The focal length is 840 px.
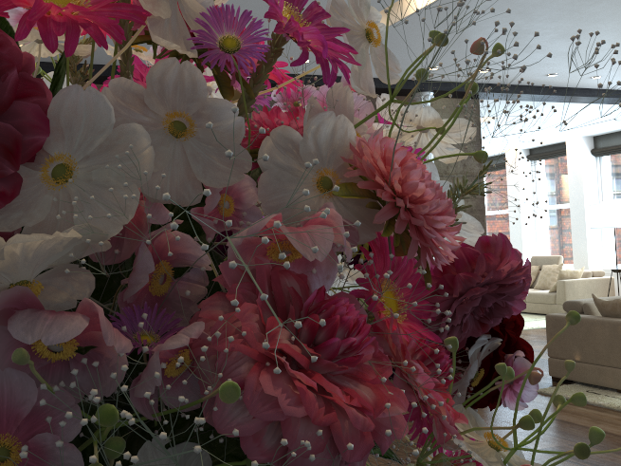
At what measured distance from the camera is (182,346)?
1.07 feet

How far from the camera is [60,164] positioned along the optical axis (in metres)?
0.32

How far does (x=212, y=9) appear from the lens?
35 centimetres

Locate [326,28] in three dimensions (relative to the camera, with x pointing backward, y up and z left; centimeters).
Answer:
(-42, 10, -1)

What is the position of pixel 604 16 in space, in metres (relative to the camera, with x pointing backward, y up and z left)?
(-6.53, 1.72, -2.34)

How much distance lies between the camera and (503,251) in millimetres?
493

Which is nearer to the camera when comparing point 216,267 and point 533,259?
point 216,267

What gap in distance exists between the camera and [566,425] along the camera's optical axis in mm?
5661

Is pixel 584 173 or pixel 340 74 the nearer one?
pixel 340 74

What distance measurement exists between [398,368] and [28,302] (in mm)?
176

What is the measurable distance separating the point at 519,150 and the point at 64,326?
16.5m

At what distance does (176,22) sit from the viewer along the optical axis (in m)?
0.36

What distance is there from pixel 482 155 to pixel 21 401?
10.8 inches

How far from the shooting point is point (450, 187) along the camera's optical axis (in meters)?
0.50

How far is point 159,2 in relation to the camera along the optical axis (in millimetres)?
356

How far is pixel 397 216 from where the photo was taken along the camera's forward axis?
1.32ft

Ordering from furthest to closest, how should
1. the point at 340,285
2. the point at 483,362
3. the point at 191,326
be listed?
1. the point at 340,285
2. the point at 483,362
3. the point at 191,326

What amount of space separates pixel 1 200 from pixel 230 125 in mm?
107

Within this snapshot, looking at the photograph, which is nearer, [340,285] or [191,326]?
[191,326]

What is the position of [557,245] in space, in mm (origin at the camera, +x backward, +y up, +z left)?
(-15731, -233, -4652)

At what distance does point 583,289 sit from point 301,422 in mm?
13383

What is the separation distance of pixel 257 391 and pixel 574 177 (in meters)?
15.2

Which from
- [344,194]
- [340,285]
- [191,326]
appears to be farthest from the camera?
[340,285]
